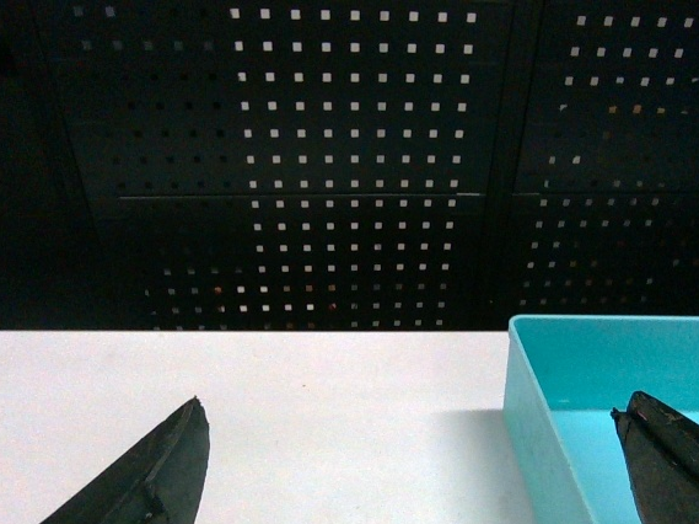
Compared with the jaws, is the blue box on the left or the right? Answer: Right
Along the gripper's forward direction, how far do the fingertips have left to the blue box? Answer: 10.4 cm
